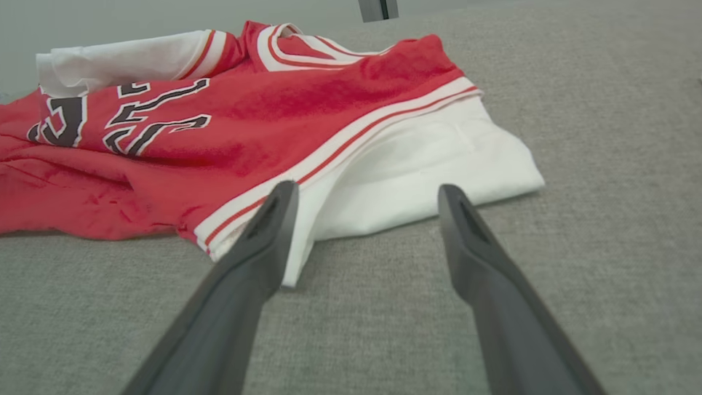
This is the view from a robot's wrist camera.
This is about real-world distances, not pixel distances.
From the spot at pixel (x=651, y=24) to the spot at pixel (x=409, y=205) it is 216 millimeters.
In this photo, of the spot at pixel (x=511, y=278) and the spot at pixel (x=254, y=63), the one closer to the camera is the spot at pixel (x=511, y=278).
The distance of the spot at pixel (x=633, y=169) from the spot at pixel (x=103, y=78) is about 312 millimeters.
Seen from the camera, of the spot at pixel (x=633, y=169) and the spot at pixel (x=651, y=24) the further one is the spot at pixel (x=651, y=24).
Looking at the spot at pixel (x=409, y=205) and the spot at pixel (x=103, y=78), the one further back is the spot at pixel (x=103, y=78).
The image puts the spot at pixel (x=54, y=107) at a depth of 227 millimeters.
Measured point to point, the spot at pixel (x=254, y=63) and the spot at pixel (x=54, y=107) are 132 millimeters apart.
